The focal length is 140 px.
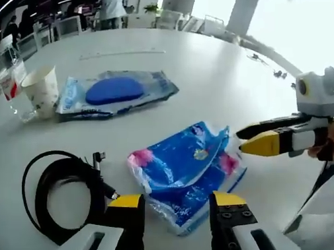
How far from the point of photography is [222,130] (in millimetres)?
169

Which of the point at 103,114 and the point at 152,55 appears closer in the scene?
the point at 103,114

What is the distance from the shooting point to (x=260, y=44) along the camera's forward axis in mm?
1671

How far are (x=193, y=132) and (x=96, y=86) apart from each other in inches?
7.86

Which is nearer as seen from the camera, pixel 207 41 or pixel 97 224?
pixel 97 224

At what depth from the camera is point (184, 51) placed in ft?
1.657

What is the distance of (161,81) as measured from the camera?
0.878ft

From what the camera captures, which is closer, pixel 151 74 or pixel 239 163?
pixel 239 163

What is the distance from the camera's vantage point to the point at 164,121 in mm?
220

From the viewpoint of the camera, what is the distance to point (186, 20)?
2.555 m

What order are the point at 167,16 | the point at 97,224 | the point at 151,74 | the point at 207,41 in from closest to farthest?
the point at 97,224 → the point at 151,74 → the point at 207,41 → the point at 167,16

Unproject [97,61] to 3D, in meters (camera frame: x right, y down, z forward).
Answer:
(-0.210, -0.196, 0.355)

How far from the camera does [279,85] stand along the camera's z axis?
53.7 cm

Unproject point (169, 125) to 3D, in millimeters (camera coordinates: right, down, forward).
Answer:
(3, 1, 215)

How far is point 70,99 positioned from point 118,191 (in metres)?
0.183

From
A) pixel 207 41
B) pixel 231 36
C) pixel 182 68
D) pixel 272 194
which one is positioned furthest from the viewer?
pixel 231 36

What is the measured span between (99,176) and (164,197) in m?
0.073

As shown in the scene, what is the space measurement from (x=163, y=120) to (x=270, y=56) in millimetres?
2398

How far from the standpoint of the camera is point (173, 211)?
12.2 cm

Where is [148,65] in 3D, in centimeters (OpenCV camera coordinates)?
(-5.1, -16.2, 35.5)

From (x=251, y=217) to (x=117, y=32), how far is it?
941mm

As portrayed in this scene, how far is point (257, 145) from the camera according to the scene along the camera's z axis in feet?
0.427

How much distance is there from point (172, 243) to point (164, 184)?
6.7 centimetres
